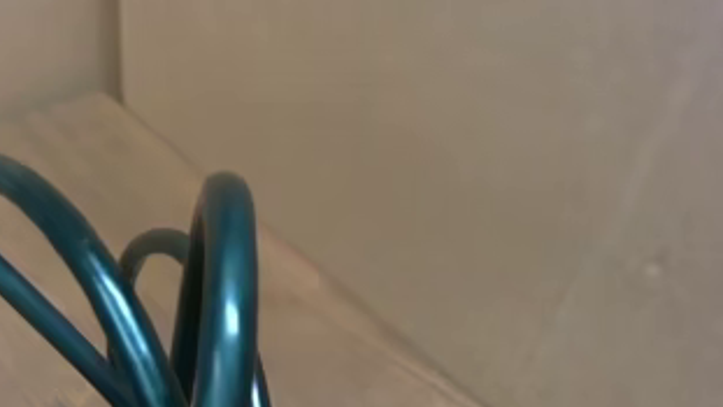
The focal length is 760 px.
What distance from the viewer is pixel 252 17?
78.5 cm

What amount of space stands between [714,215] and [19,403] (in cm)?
56.3

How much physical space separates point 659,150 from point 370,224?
29.4 centimetres

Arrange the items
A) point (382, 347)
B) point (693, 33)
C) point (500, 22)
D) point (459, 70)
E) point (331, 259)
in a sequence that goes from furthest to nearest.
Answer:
point (331, 259) → point (382, 347) → point (459, 70) → point (500, 22) → point (693, 33)

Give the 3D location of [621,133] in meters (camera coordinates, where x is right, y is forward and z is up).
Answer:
(0.170, 0.544, 0.045)

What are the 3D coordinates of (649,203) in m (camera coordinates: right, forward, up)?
(0.190, 0.546, -0.002)

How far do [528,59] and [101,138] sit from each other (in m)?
0.614

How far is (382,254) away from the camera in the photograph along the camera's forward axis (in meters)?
0.757

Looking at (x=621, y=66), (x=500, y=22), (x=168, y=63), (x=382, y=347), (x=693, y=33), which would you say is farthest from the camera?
(x=168, y=63)

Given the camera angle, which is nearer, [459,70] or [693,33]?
[693,33]

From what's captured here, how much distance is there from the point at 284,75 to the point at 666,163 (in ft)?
1.258

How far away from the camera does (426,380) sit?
2.407 feet

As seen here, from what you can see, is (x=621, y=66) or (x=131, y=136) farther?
(x=131, y=136)

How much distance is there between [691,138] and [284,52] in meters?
0.393

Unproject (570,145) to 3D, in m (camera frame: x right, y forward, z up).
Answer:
(0.145, 0.575, 0.039)

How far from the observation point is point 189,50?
0.887 m

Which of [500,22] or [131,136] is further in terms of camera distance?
[131,136]

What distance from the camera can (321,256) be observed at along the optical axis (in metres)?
0.828

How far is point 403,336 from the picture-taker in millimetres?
772

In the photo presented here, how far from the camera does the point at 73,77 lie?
3.476ft

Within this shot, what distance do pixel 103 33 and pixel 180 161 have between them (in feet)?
0.830

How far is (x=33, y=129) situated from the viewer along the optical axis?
0.971 m

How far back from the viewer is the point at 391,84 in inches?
26.63
